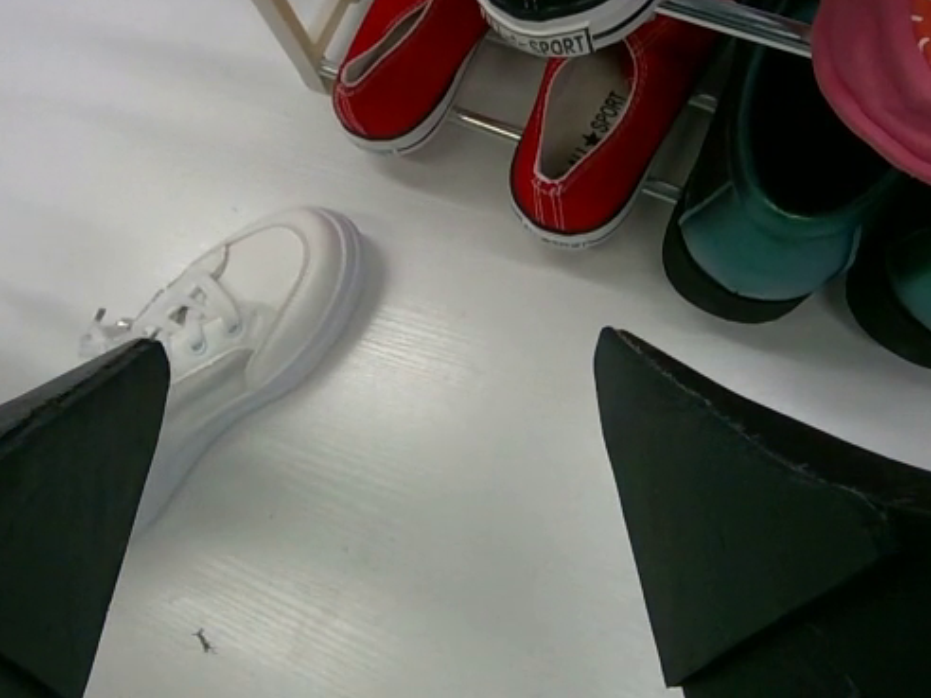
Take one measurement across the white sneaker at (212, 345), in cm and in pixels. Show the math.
True span: about 8.6 cm
Edges: (161, 291), (266, 402)
Apparent span = sqrt((266 - 161)^2 + (402 - 291)^2) = 153 px
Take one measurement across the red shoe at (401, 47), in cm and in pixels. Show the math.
True span: about 5.8 cm
Edges: (360, 28), (458, 73)
Apparent span = sqrt((458 - 360)^2 + (73 - 28)^2) = 108 px
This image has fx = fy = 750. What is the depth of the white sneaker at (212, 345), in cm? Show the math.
Distance = focal length * true span / apparent span = 750 * 8.6 / 153 = 42.2 cm
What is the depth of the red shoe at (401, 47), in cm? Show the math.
Distance = focal length * true span / apparent span = 750 * 5.8 / 108 = 40.3 cm
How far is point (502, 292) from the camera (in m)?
0.422
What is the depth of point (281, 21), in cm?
40.6
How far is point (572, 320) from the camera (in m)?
0.411
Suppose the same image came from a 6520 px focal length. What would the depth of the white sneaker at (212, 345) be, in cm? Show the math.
Distance = focal length * true span / apparent span = 6520 * 8.6 / 153 = 366.5 cm
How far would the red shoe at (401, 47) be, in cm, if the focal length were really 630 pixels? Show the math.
Distance = focal length * true span / apparent span = 630 * 5.8 / 108 = 33.8 cm
